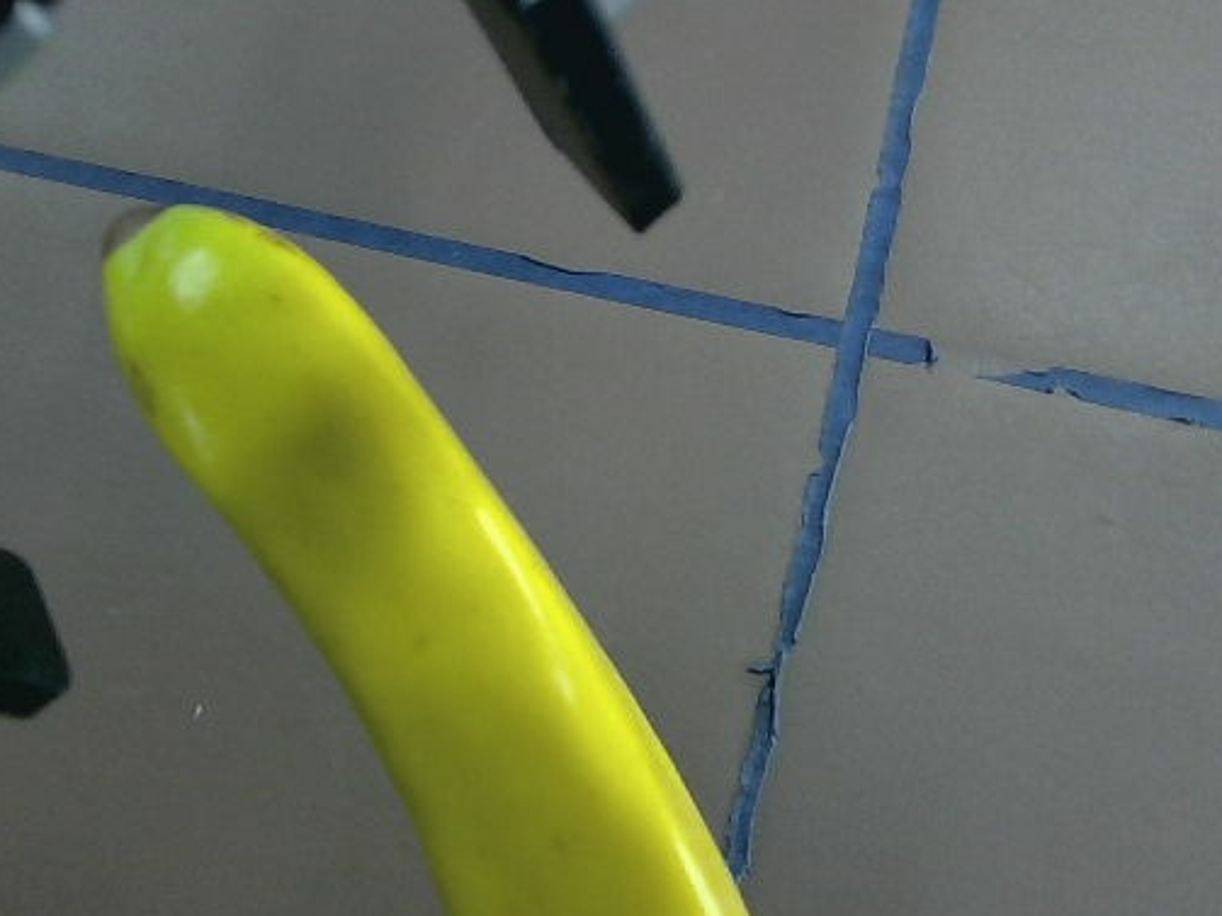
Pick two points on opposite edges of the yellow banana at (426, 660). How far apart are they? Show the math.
Actual span ≈ 2.9 cm
Opposite edges: (353, 700), (560, 588)
Span in the image = √((560 - 353)² + (700 - 588)²) = 235 px
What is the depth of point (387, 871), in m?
0.31
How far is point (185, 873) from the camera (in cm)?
31.4
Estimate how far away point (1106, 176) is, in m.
0.37
